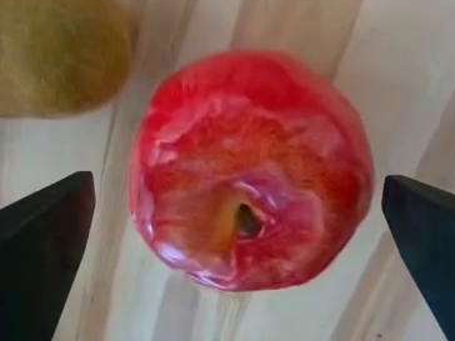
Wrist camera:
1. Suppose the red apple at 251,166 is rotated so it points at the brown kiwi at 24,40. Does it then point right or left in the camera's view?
Left.
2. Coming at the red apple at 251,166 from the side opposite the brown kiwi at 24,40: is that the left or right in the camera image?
Right.
